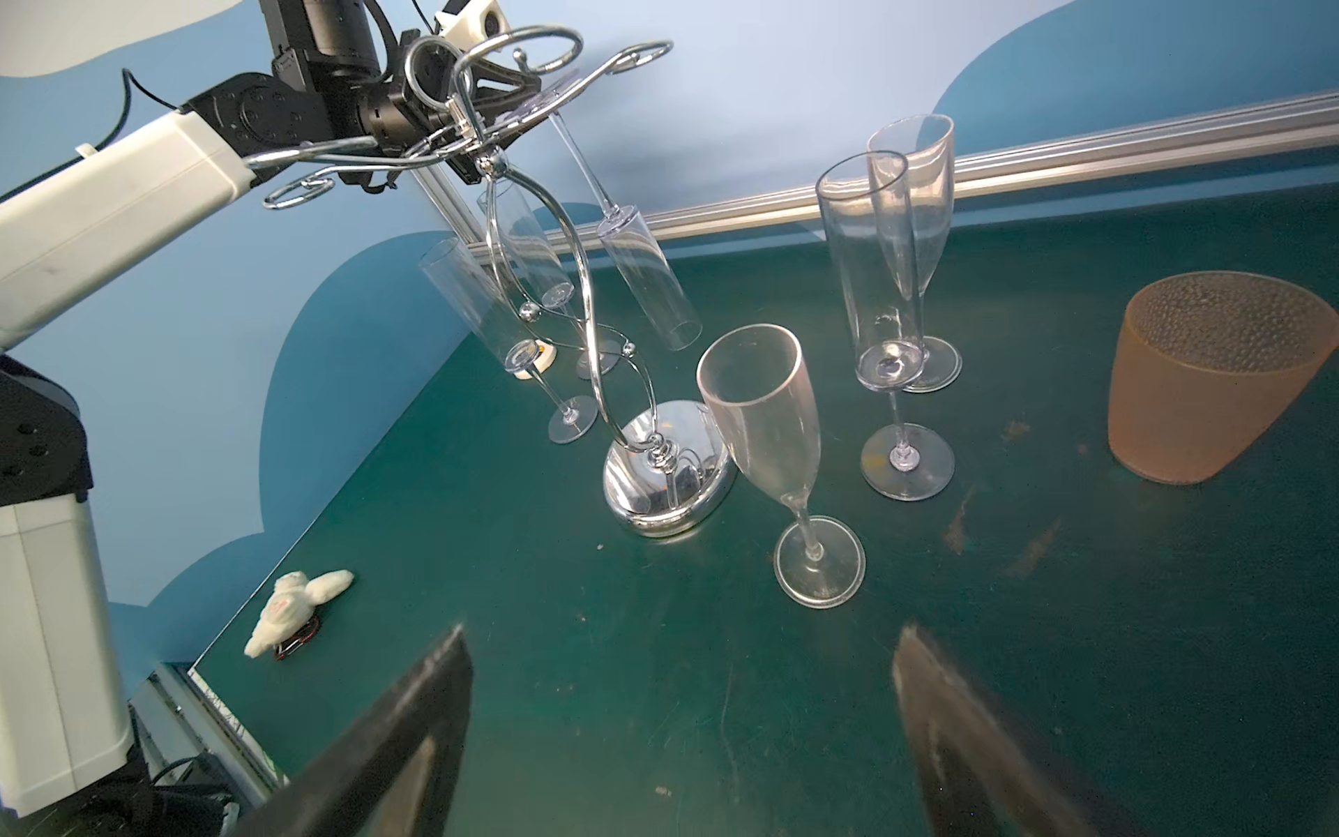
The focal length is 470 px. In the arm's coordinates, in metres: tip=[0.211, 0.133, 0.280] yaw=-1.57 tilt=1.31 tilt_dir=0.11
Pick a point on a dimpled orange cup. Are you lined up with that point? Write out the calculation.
Dimpled orange cup: at (1224, 344)
Where the gripper would land if it went straight down: (845, 822)
Gap right in the image ≈ 0.284 m
Gap up in the image ≈ 0.181 m
Image right, in the arm's axes = (cos(yaw), sin(yaw)) = (cos(-1.57), sin(-1.57)) = (0.001, -1.000)
Image up, in the arm's axes = (-sin(yaw), cos(yaw)) = (1.000, 0.001)
Move = gap right · image right + gap up · image up = 0.284 · (0.001, -1.000) + 0.181 · (1.000, 0.001) = (0.181, -0.284) m
Target = tip + move = (0.211, 0.133) + (0.181, -0.284) = (0.392, -0.151) m
Distance to move = √(0.181² + (-0.284)²) = 0.337 m
Lined up (within 0.02 m)? 0.337 ≥ 0.02, so no
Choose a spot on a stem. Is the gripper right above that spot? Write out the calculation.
Stem: at (811, 538)
Where the gripper would land if it went straight down: (845, 822)
Gap right in the image ≈ 0.020 m, after correcting for the viewing angle (in raw pixels, the point is left of the landing spot)
Gap up in the image ≈ 0.144 m
Image right, in the arm's axes = (cos(yaw), sin(yaw)) = (cos(-1.57), sin(-1.57)) = (0.001, -1.000)
Image up, in the arm's axes = (-sin(yaw), cos(yaw)) = (1.000, 0.001)
Move = gap right · image right + gap up · image up = 0.020 · (0.001, -1.000) + 0.144 · (1.000, 0.001) = (0.144, -0.020) m
Target = tip + move = (0.211, 0.133) + (0.144, -0.020) = (0.355, 0.113) m
Distance to move = √(0.144² + (-0.020)²) = 0.145 m
Lined up (within 0.02 m)? 0.145 ≥ 0.02, so no
